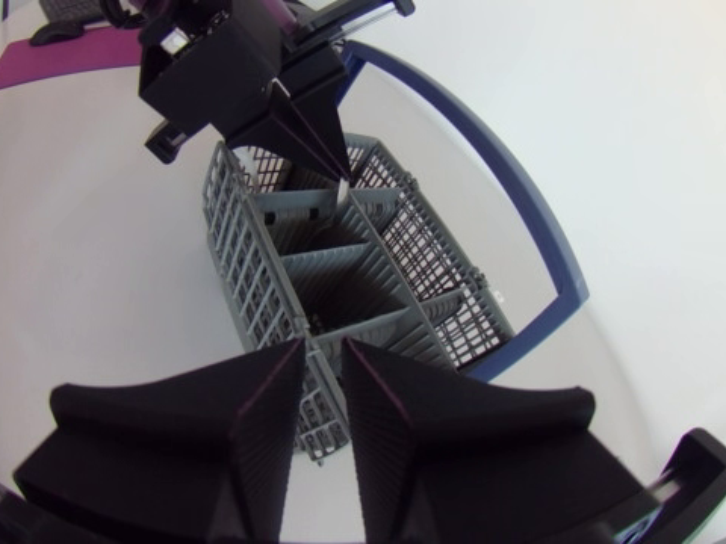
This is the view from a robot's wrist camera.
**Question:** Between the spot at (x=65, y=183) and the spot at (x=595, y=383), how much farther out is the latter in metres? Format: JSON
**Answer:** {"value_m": 0.230}

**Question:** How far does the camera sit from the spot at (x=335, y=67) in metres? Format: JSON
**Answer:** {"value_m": 0.140}

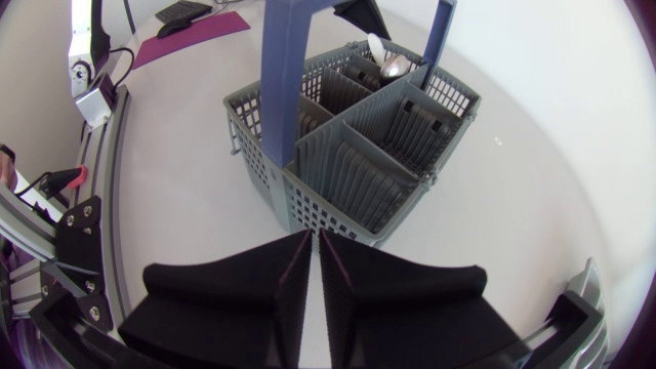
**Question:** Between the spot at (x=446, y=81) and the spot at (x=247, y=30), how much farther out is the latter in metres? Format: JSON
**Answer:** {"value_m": 0.301}

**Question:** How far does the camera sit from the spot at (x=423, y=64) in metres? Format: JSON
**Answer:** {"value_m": 0.234}

